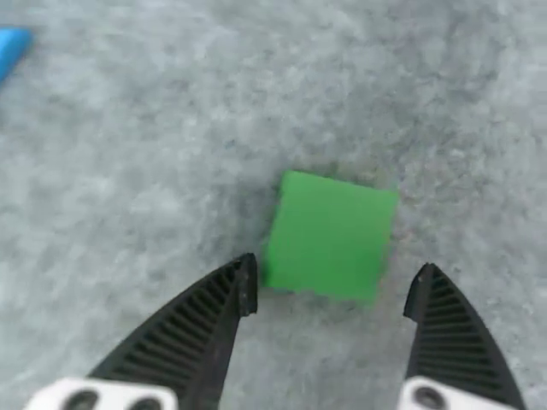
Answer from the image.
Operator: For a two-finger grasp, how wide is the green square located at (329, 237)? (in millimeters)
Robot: About 38 mm
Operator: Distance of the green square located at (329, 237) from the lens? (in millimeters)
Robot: About 120 mm
